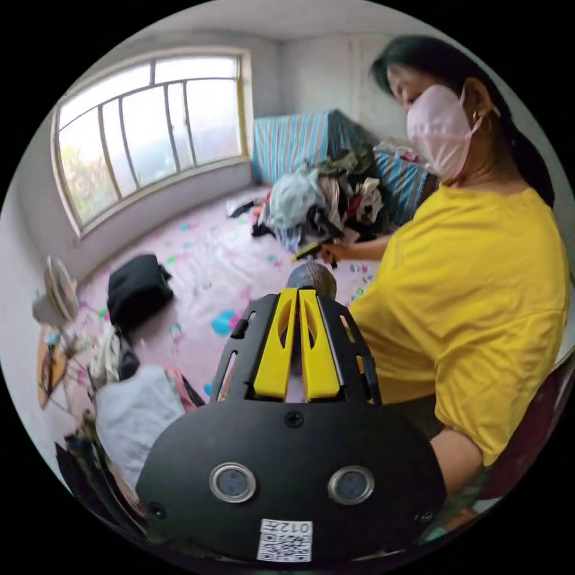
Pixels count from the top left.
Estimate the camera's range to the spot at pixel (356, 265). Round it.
98 cm.
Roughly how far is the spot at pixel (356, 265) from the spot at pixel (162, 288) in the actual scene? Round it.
113 cm.
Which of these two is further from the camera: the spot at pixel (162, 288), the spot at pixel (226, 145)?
The spot at pixel (226, 145).
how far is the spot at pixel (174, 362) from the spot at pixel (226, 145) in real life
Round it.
250 cm.
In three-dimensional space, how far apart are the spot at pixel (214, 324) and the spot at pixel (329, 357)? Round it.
77 cm.
